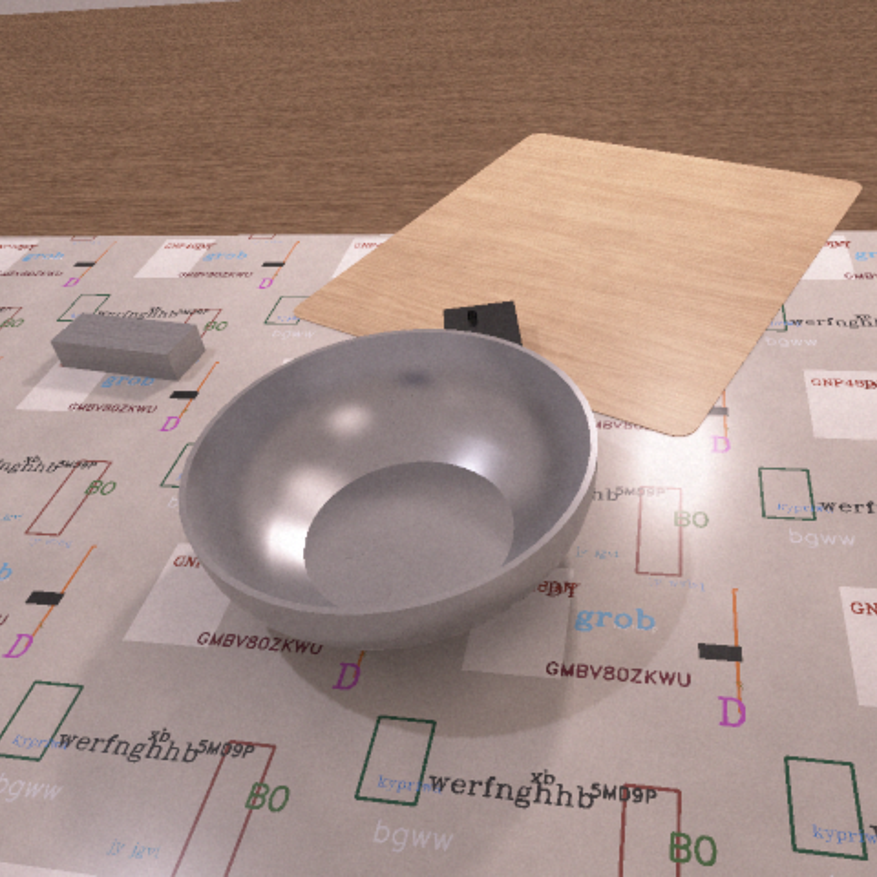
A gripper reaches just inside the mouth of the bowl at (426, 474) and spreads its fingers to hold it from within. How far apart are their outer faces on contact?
18.0 centimetres
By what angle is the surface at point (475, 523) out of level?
0°
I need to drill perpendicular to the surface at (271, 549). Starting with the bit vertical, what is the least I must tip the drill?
35°
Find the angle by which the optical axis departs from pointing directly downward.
50°
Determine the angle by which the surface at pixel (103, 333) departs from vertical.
90°
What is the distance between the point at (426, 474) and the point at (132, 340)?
22.9 centimetres
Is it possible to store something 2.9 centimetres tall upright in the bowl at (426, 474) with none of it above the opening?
yes
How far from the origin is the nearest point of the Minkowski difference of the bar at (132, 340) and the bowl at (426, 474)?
12.5 centimetres
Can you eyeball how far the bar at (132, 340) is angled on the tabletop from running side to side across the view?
20°
